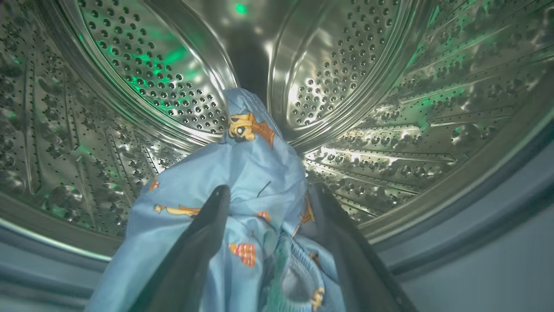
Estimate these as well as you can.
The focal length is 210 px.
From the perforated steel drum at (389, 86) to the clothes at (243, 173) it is 31.8 cm.
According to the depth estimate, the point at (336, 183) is 34.2 cm from the camera.
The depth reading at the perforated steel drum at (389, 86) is 34.7 cm.
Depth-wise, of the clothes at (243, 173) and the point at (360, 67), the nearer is the clothes at (243, 173).
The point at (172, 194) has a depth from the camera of 15.1 cm.
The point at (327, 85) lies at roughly 37.3 cm from the camera.
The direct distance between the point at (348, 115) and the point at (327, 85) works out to 6.8 cm.
